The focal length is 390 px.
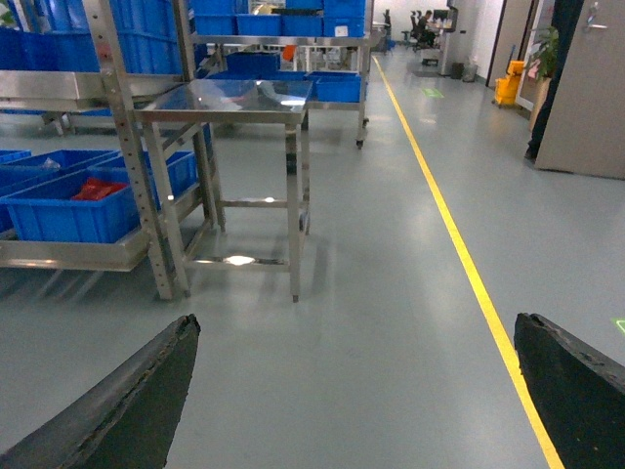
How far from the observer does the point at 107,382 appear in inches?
2.95

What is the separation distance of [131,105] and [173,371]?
1368 millimetres

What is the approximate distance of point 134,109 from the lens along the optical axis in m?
1.25

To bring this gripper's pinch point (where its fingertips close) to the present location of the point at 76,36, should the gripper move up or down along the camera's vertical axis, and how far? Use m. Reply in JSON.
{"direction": "up", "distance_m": 0.788}

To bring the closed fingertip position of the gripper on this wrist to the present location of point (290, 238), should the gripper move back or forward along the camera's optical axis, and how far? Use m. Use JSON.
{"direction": "forward", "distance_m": 1.382}

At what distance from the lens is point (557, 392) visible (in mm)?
85

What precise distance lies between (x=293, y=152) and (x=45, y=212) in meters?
0.86

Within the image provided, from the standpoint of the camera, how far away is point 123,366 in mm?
78

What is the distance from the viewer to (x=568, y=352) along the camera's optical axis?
84 mm

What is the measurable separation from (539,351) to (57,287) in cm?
204.3

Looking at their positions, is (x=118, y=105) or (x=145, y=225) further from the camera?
(x=145, y=225)

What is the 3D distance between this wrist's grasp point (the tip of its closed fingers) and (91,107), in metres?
1.32

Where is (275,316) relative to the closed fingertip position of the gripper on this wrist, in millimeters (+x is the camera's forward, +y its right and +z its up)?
(1481, -185, -272)

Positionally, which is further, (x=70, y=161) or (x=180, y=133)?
(x=70, y=161)

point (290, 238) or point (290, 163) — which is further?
point (290, 238)

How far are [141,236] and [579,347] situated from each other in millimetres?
1536

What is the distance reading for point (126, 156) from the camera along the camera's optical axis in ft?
4.24

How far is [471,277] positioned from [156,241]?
1376 mm

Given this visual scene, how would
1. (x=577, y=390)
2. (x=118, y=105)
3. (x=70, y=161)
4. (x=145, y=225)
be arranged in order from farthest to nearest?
(x=70, y=161), (x=145, y=225), (x=118, y=105), (x=577, y=390)

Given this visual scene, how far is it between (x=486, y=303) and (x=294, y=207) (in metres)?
0.93

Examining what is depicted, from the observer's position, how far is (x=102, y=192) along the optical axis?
5.266 ft

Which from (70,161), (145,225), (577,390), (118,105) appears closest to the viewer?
(577,390)

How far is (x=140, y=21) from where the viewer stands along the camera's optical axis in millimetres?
1468

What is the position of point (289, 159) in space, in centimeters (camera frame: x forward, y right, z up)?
(130.3, -10.0, 27.6)

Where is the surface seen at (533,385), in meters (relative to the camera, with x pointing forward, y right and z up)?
(0.093, 0.051, -0.034)

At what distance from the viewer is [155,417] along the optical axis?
7.9 centimetres

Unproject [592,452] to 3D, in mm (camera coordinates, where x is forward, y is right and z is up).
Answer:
(77, 53, -41)
